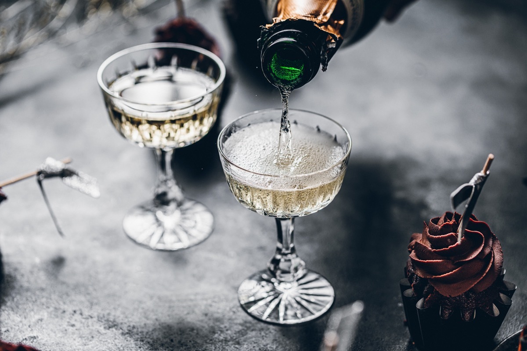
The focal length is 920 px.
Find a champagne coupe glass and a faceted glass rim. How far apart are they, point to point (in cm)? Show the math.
Champagne coupe glass: at (284, 203), depth ~ 59.9 cm
Faceted glass rim: at (284, 176), depth ~ 58.4 cm
Gap in the image plane ~ 1.8 cm
Depth gap = 59.9 - 58.4 = 1.5 cm
Straight-line distance = sqrt(gap in the image plane**2 + depth gap**2) = sqrt(1.8**2 + 1.5**2) = 2.3 cm
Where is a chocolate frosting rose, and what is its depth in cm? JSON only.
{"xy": [455, 263], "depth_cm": 57.7}
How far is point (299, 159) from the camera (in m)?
0.617
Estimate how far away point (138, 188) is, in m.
0.775
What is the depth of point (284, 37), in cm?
56.6
